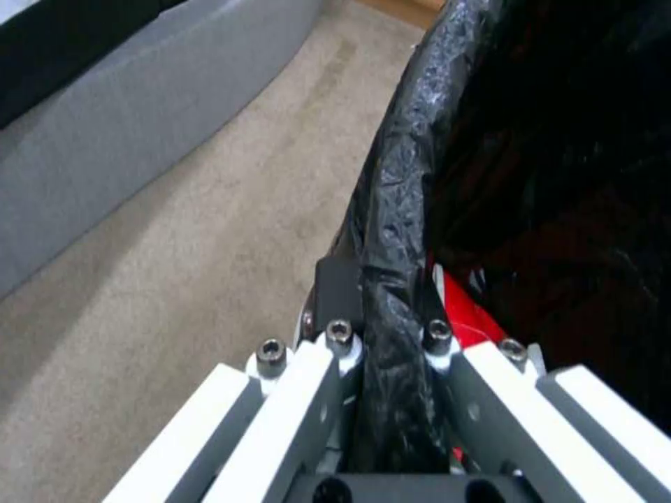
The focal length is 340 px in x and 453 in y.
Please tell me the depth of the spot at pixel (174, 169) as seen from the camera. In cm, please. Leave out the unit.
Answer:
62.2
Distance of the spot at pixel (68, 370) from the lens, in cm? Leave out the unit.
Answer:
43.5
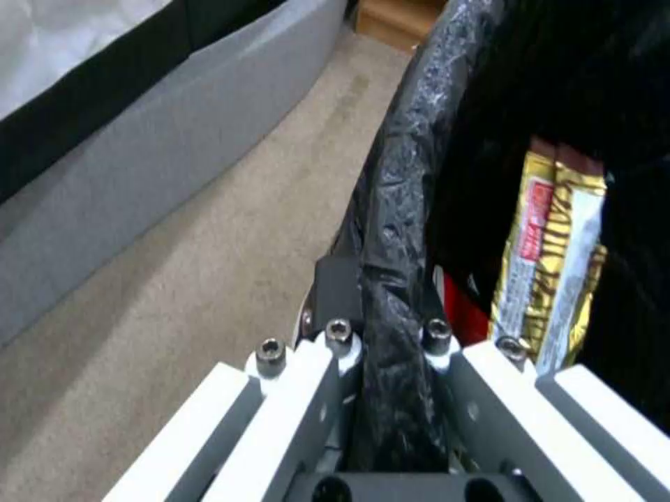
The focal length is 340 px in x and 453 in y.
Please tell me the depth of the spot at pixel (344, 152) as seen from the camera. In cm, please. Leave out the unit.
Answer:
80.1
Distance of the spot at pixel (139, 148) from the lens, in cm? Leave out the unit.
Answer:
51.3
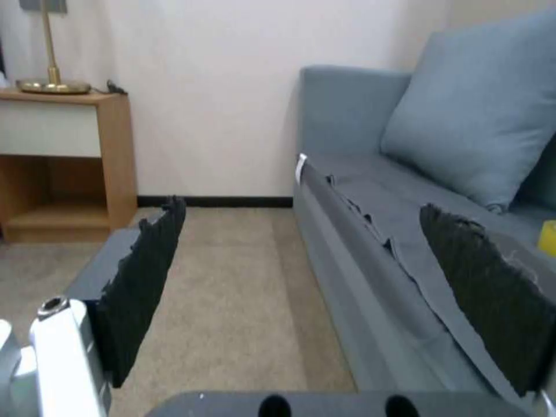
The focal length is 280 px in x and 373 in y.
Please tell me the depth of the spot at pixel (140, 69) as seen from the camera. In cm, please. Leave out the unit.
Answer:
134.3
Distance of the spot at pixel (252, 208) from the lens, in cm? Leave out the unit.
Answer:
157.7
